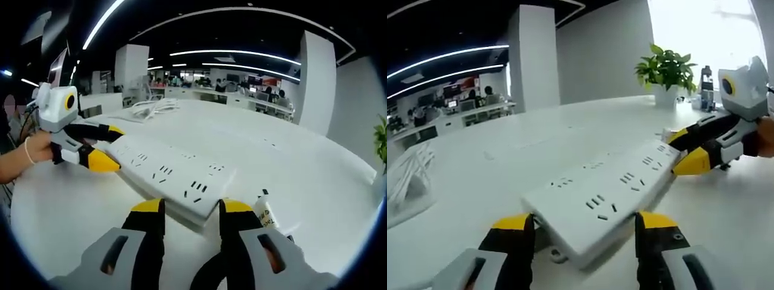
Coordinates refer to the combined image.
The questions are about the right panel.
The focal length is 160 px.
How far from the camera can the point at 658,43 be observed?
1.838 m

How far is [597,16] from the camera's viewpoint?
7.498 feet

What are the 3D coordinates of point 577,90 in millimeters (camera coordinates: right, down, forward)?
(-65, -1170, 3316)

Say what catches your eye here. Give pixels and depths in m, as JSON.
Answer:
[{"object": "green potted plant", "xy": [665, 71], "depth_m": 0.698}, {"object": "long white plastic power strip", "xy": [615, 192], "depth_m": 0.133}, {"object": "white round desk", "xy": [482, 177], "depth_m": 0.217}]

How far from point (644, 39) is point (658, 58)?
1.751 meters

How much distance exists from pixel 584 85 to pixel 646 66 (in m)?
2.457

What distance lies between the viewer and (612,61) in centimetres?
248.5

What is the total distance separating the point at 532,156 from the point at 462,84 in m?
5.432

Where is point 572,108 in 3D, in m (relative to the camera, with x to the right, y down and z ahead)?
(-0.041, -0.198, 0.843)

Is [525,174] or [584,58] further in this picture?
[584,58]

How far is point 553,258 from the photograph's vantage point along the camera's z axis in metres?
0.099

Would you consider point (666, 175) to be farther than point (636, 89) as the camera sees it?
No

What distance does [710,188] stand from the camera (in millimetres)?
146

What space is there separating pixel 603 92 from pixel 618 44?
94.5cm

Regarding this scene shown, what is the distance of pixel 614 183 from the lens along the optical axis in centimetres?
14.3

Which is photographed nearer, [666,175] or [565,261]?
[565,261]

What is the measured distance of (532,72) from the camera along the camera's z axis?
259.6 cm

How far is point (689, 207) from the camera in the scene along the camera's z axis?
0.423 feet
